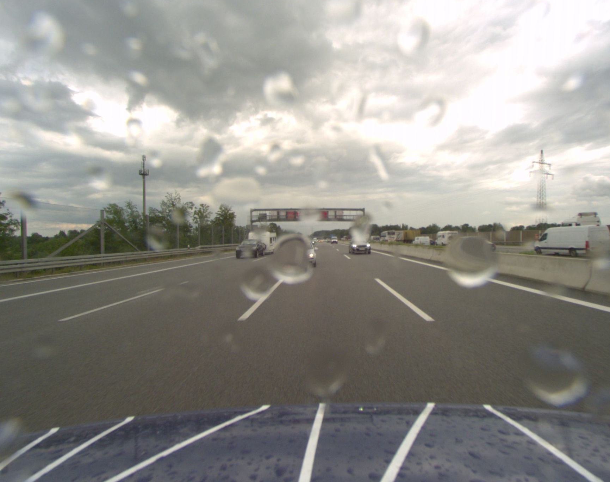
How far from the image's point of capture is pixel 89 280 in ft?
51.8

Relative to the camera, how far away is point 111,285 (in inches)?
525

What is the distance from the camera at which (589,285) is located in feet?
25.6

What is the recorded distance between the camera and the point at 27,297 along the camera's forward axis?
1116 cm

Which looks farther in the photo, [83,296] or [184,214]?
[184,214]

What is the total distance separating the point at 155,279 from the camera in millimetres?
15194

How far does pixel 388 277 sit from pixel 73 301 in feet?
34.7

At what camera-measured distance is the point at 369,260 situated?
22.0 m

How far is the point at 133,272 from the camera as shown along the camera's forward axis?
62.5 feet

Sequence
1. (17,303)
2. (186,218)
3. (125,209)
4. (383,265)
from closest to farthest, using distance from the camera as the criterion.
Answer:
(17,303) < (383,265) < (125,209) < (186,218)

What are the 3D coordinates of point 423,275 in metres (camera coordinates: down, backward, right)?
(1.44, -13.15, 5.00)

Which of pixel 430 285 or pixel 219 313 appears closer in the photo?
pixel 219 313

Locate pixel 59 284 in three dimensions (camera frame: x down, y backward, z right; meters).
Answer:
(1.89, -14.39, -10.46)

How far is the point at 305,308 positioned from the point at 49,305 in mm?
7404

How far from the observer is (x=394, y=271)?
1470cm

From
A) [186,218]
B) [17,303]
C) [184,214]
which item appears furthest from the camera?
[186,218]

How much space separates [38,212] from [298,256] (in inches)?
571

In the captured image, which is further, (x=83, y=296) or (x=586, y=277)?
(x=83, y=296)

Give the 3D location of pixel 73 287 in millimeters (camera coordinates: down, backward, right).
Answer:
(1835, -13142, -9026)

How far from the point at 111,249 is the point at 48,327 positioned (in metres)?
44.6

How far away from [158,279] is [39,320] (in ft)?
24.5

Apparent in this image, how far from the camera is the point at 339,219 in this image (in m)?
70.8

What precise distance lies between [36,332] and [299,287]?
6752 mm
